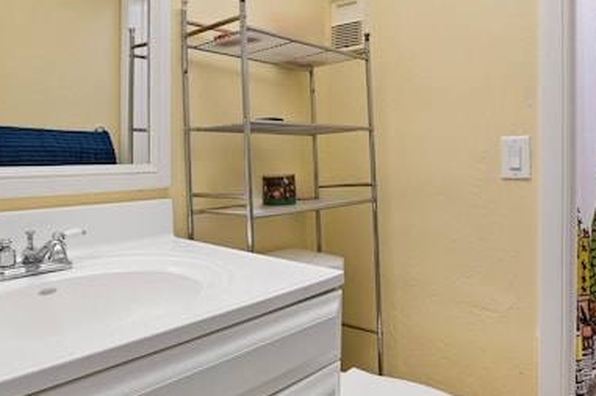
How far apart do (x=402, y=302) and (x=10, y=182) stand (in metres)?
1.24

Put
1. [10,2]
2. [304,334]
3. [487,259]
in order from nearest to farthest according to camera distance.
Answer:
[304,334] → [10,2] → [487,259]

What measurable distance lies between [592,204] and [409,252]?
0.94 meters

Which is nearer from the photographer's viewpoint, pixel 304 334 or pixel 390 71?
pixel 304 334

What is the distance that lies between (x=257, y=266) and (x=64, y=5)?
765 mm

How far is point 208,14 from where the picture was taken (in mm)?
1445

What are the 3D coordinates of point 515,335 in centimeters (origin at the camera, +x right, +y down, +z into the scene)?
(60, 38, 150)

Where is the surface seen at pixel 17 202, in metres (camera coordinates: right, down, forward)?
(-0.61, 0.01, 1.05)

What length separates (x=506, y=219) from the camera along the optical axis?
1.50 meters

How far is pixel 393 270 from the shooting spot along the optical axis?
5.69ft

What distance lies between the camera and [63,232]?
3.38ft

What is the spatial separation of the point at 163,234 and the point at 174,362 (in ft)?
2.22

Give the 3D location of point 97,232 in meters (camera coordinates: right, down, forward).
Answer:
(-0.47, 0.08, 1.15)

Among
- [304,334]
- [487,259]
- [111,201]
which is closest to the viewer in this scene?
[304,334]

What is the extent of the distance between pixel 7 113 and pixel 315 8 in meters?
1.18

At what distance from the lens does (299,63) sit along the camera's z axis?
1.75 m

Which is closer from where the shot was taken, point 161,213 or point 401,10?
point 161,213

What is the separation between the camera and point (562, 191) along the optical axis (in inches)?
54.5

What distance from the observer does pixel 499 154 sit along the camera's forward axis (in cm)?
150

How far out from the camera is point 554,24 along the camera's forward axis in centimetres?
137

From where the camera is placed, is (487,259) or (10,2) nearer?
(10,2)

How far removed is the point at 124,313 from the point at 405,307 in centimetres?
101

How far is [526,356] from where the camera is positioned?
1.48m
